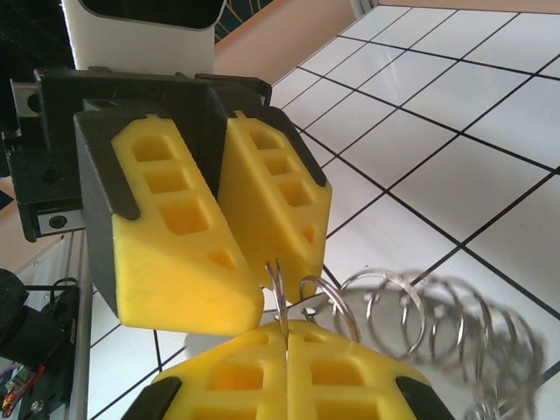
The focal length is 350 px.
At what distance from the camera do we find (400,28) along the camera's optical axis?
0.567 meters

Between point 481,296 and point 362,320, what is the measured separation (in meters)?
0.091

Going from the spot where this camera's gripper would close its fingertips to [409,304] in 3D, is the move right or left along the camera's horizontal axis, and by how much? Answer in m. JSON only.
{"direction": "right", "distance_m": 0.101}

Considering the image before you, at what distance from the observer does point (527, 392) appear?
206mm

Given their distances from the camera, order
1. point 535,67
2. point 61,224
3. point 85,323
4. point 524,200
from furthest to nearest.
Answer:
point 85,323, point 535,67, point 524,200, point 61,224

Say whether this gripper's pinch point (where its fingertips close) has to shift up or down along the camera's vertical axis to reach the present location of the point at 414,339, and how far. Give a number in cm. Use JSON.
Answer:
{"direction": "down", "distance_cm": 5.9}

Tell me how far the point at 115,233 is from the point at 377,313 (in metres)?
0.249

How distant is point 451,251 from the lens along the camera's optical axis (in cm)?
28.6

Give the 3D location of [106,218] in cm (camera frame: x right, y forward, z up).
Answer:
(-4.1, 8.1, -0.1)

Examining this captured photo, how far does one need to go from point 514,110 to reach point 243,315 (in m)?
0.381

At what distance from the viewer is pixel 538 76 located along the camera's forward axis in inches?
14.08

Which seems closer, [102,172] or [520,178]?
[102,172]

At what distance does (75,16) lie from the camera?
0.350ft

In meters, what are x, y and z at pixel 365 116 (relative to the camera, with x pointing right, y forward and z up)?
(0.115, 0.462, 0.130)

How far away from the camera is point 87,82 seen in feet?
0.348

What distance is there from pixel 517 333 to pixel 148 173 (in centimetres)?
25.3

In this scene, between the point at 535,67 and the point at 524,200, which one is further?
the point at 535,67

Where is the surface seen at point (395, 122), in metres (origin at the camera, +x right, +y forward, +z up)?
(0.143, 0.424, 0.112)

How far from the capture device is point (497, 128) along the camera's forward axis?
34.2 centimetres

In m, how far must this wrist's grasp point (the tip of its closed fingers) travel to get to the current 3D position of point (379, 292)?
0.220

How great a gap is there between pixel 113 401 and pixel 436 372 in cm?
32.3

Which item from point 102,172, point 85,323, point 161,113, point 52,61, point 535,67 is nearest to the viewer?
point 102,172

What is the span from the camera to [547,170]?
28.9cm

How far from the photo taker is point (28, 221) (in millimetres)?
124

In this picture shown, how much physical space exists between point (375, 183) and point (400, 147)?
56 mm

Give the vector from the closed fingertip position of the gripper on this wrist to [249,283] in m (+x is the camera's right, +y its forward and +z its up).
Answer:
(-0.009, -0.011, 0.018)

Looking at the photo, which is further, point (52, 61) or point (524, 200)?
point (524, 200)
